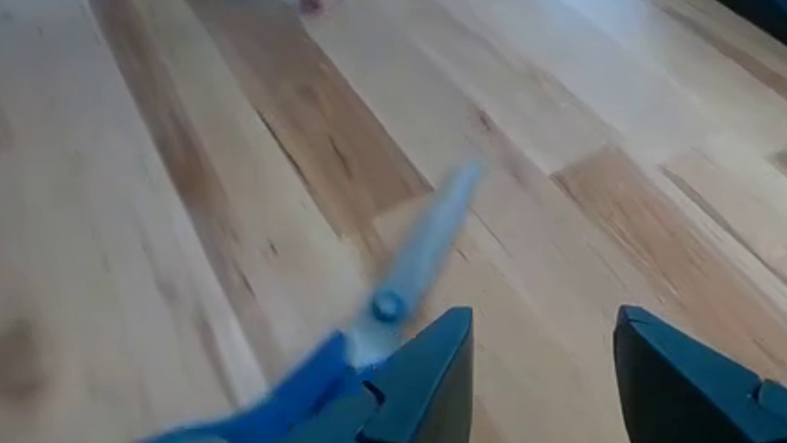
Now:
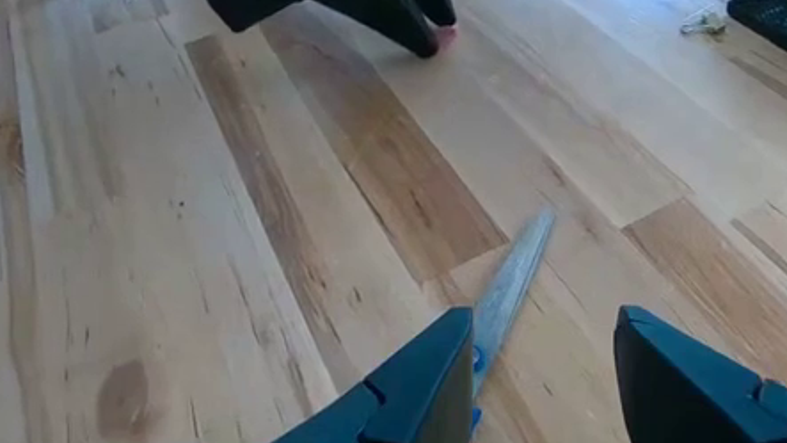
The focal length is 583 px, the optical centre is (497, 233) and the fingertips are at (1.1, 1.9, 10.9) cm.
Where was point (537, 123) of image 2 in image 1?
[464, 70]
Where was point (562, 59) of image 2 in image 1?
[491, 6]
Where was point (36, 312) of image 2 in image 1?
out of view
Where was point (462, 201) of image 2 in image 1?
[385, 150]
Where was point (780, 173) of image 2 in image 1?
[708, 120]
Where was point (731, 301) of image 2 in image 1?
[656, 245]
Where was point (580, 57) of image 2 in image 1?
[510, 4]
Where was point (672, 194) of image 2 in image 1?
[600, 141]
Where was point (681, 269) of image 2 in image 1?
[607, 214]
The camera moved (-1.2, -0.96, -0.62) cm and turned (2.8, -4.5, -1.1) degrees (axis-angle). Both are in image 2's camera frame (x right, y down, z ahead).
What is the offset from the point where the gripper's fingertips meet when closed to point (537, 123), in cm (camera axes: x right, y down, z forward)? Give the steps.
Match in image 1: (464, 70)
Lens distortion: small
Corrected for the turn = (464, 70) rotated by (-2.8, 4.5, 1.1) degrees = (513, 100)
Parallax in x = 513 - 537 = -24 px
Pixels from centre = 513 - 497 = 16 px
Depth = (focal length * move right - pixels from centre * move ahead) / parallax = (583 * (-1.2) - 16 * (-0.62)) / (-24) = (-699.6 - (-9.92)) / (-24) = -689.68 / (-24) = 28.7 cm
Right of the camera = (x - centre x) * depth / focal length = (537 - 497) * 28.7 / 583 = 2.0 cm
Down from the camera = (y - centre y) * depth / focal length = (123 - 233) * 28.7 / 583 = -5.4 cm
From the fingertips = (right, down, depth) - fingertips = (2.0, -5.4, 28.7) - (1.1, 1.9, 10.9) = (0.9, -7.3, 17.8) cm
Between the fingers? no
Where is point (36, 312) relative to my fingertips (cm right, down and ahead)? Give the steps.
Match in image 1: out of view, so can't triangulate
Depth: about 22.3 cm
Right of the camera: about -17.9 cm
Down from the camera: about 3.1 cm
From the fingertips = (right, down, depth) - fingertips = (-17.9, 3.1, 22.3) - (1.1, 1.9, 10.9) = (-19.0, 1.2, 11.4) cm
Between the fingers? no
